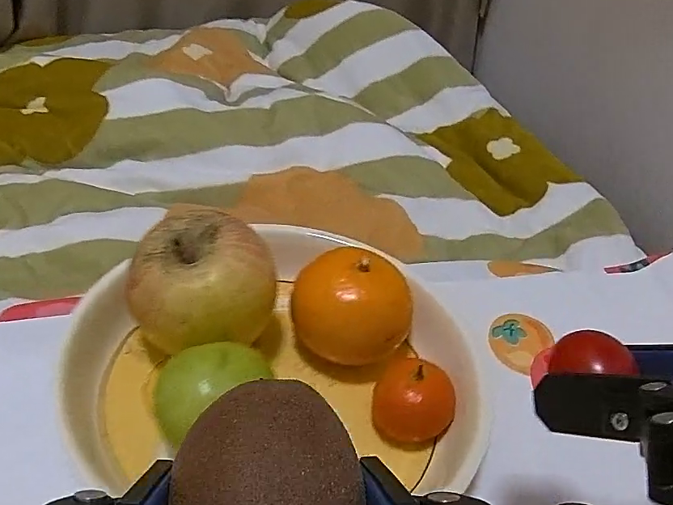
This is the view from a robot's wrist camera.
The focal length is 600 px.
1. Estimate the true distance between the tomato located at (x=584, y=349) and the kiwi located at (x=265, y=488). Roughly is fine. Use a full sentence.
The Euclidean distance from the tomato located at (x=584, y=349) to the kiwi located at (x=265, y=488) measures 4 in.
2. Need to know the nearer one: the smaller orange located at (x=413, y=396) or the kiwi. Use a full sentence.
Of the smaller orange located at (x=413, y=396) and the kiwi, the one in front from the camera's view is the kiwi.
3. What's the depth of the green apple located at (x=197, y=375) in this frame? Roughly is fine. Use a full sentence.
The estimated depth of the green apple located at (x=197, y=375) from the camera is 9 in.
